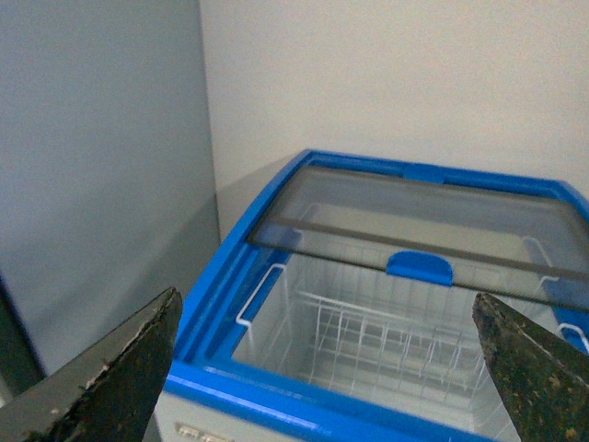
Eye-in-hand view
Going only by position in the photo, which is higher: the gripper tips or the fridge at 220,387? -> In the photo, the gripper tips appear higher than the fridge at 220,387.
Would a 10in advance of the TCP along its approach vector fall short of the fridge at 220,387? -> no
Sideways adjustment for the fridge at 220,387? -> Looks like 8.2cm left.
